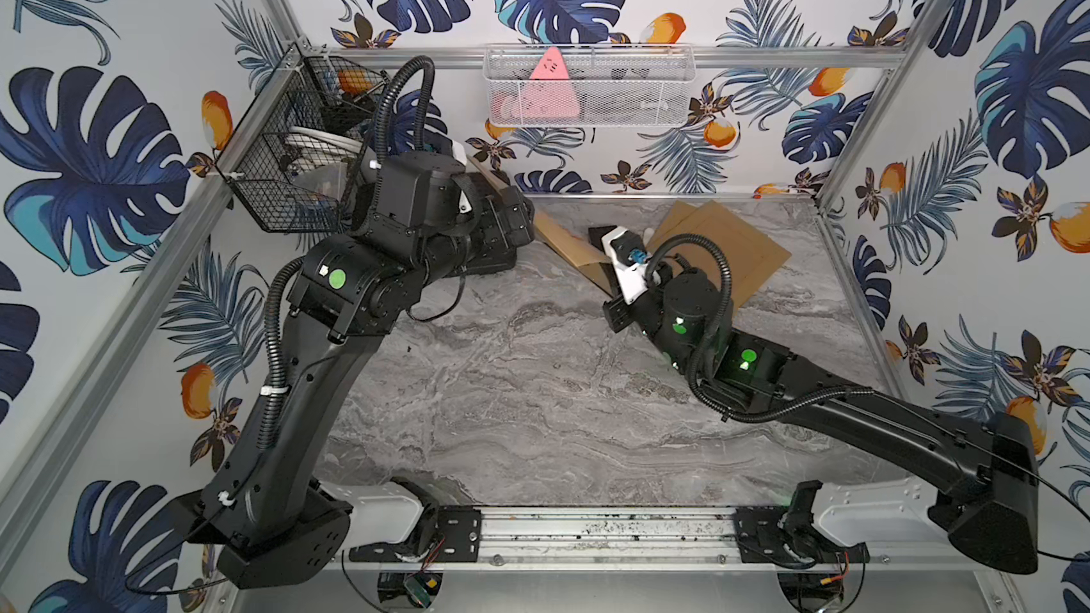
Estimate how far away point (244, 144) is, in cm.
76.5
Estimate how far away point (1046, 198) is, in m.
0.673
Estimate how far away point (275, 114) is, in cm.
82.6
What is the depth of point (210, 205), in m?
0.689
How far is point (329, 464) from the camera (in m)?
0.834
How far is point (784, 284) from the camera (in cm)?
108.1
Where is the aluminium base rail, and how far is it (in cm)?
(511, 535), 77.4 cm
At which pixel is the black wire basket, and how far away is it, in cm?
(285, 163), 85.8 cm
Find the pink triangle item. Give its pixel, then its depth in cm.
(550, 92), 92.7 cm
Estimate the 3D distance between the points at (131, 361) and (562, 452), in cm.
61.8
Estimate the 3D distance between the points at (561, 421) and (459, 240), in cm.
52.4
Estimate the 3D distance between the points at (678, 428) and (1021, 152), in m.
0.687
